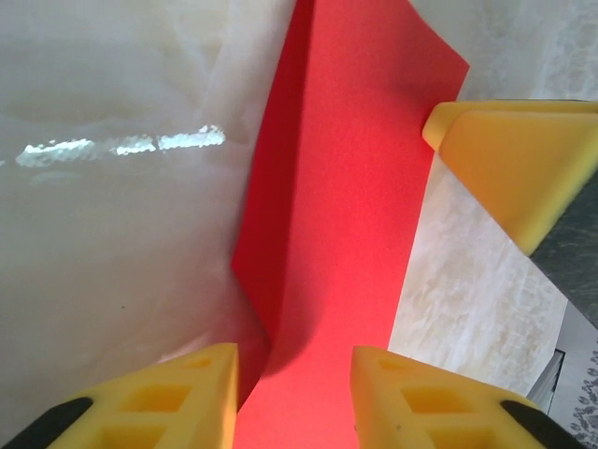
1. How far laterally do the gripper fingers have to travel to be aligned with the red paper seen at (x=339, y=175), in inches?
0.6 right
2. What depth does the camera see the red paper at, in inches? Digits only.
4.8
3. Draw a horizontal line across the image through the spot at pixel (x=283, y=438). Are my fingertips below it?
no
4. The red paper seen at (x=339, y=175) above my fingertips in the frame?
yes
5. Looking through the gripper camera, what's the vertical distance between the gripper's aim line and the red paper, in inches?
1.3 up
